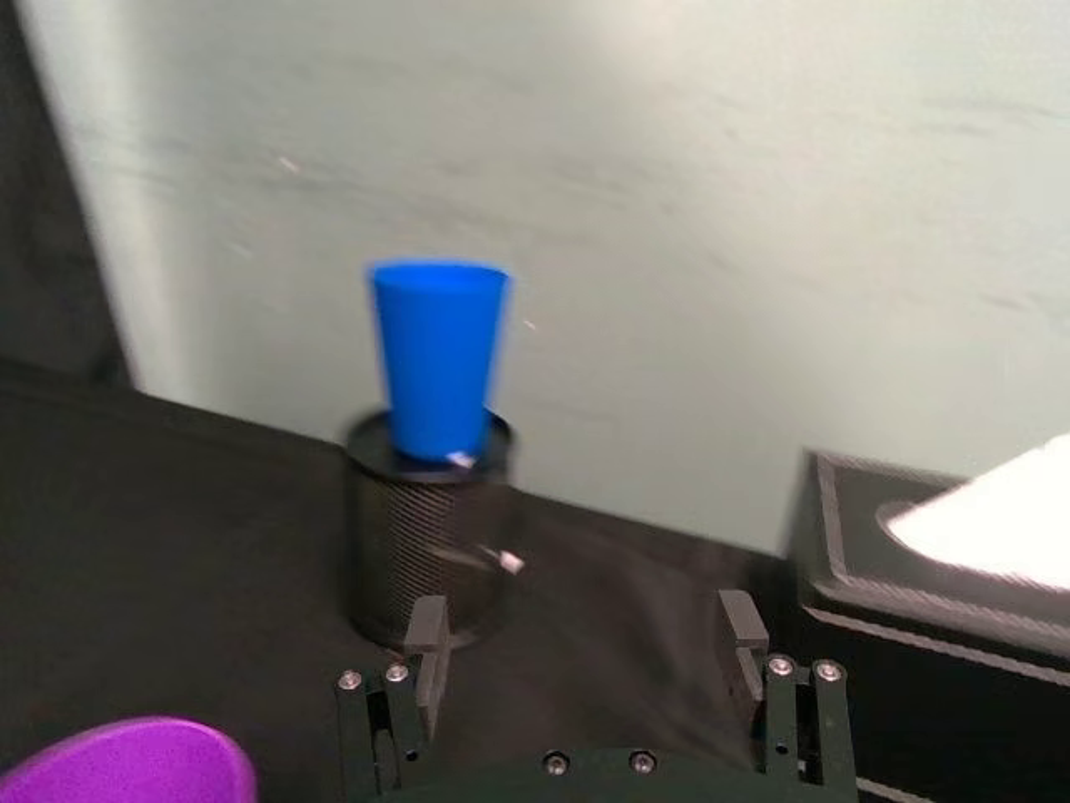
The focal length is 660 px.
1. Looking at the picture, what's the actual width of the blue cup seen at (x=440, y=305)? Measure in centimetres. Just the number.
4.7
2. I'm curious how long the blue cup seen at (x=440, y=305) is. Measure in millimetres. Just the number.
96
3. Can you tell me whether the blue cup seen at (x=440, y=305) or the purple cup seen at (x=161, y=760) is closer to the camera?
purple cup
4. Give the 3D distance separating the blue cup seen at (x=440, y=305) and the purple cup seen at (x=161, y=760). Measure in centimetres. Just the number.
17.4
